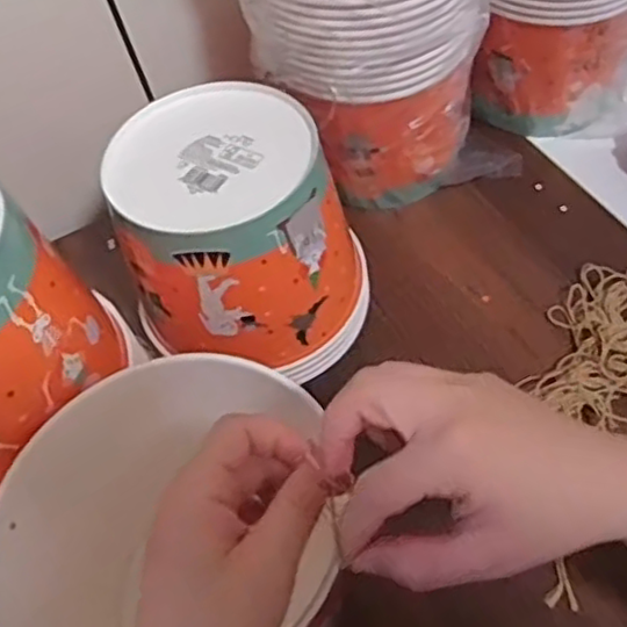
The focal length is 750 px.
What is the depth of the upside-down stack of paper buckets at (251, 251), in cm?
51.4
